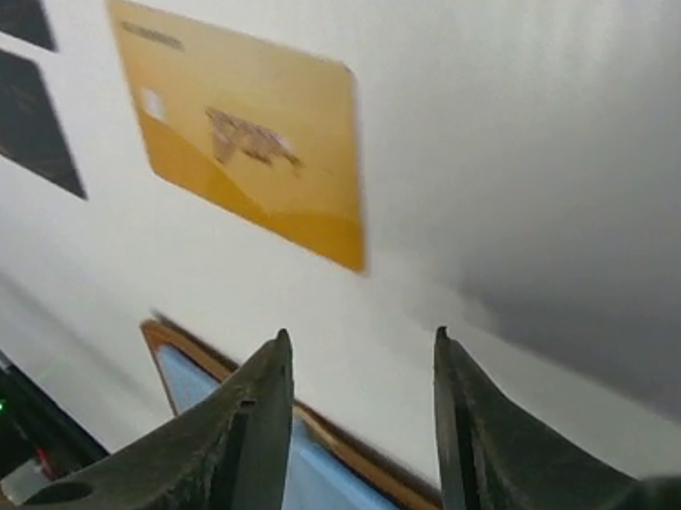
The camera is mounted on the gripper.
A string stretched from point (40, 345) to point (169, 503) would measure 15.9 in.
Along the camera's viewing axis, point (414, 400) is 7.4 in out.
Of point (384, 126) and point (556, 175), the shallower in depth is point (556, 175).
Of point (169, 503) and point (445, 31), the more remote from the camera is point (445, 31).
